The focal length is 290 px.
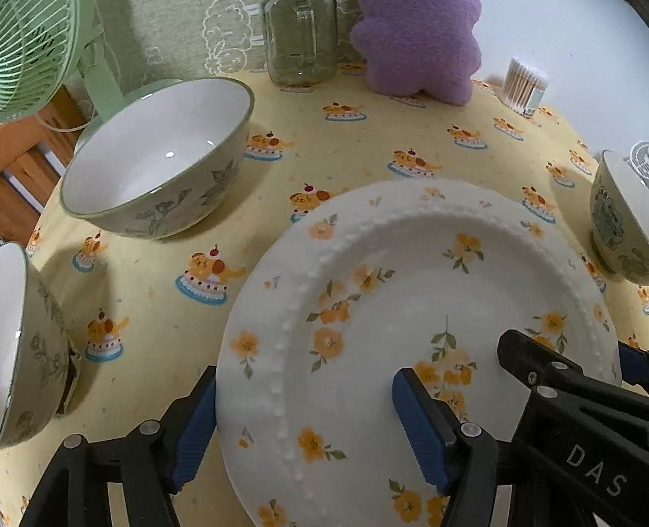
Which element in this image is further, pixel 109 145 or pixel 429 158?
pixel 429 158

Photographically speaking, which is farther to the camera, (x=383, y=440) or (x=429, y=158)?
(x=429, y=158)

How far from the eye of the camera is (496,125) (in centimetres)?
24.7

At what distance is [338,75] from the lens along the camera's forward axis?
284 millimetres

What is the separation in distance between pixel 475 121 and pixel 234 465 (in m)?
0.335

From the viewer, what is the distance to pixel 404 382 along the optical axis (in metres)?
0.100

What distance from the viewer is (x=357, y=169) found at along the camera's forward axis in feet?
0.651

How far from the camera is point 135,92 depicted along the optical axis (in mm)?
262

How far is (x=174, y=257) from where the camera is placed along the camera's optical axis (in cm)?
16.4

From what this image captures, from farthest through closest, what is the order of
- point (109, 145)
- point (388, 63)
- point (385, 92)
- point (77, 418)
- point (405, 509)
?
1. point (385, 92)
2. point (388, 63)
3. point (109, 145)
4. point (77, 418)
5. point (405, 509)

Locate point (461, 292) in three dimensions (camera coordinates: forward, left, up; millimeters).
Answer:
(138, -72, -14)

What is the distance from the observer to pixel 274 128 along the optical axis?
0.740 ft

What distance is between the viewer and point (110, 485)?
0.092m

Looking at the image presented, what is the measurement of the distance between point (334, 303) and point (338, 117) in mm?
183

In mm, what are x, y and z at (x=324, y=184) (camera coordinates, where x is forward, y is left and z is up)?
(191, -1, 54)

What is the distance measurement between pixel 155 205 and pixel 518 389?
0.194m

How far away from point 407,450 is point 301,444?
0.164ft

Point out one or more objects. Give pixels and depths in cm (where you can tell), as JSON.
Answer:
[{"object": "yellow tabletop", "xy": [353, 145], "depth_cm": 21.2}, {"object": "green fan", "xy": [20, 37]}, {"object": "floral plate", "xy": [424, 342], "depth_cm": 12.9}, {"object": "glass jar", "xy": [302, 28]}, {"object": "large bowl", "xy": [161, 154], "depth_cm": 16.8}, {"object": "purple plush", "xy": [419, 33]}]
